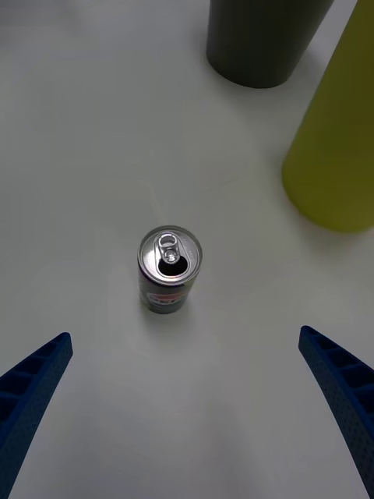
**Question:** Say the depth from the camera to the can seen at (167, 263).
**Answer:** I'd say 237 mm.

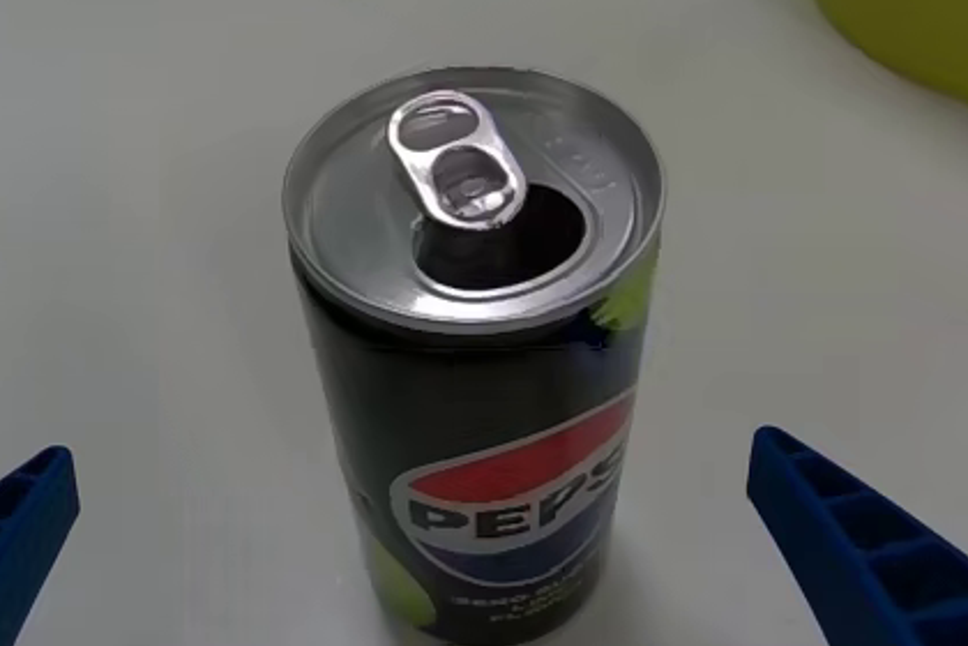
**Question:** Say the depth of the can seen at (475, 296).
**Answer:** I'd say 111 mm.

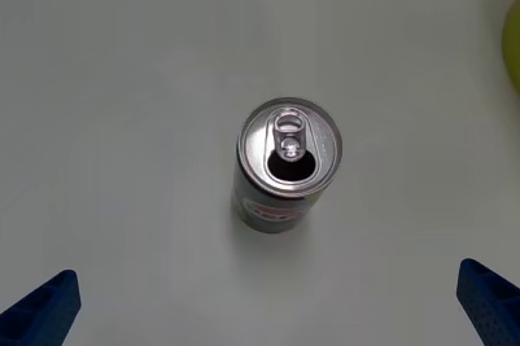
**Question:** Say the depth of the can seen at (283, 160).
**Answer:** I'd say 241 mm.

